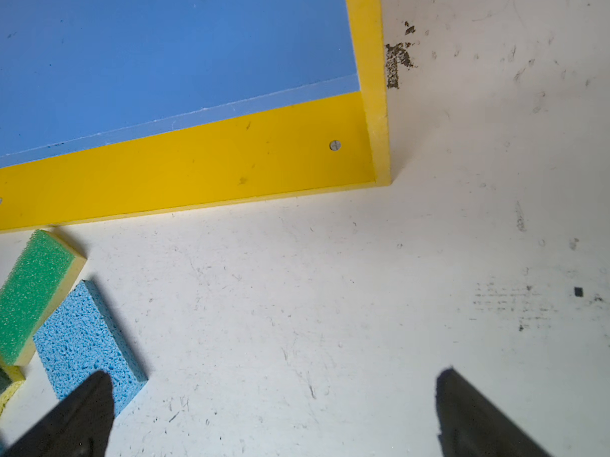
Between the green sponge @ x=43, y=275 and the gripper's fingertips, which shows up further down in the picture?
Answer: The gripper's fingertips.
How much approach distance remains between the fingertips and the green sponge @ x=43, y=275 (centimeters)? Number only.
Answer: 22.0
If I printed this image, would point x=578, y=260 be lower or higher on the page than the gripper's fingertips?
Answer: Higher.
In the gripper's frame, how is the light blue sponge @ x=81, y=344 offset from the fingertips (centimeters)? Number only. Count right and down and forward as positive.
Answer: -18.0, 17.4, 16.5
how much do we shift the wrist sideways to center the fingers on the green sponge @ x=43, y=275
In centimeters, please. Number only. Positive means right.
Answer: -23.8
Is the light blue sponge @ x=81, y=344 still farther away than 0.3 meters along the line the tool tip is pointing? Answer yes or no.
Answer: No.
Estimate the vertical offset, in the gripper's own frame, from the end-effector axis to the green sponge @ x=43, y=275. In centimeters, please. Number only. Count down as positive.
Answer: 14.2
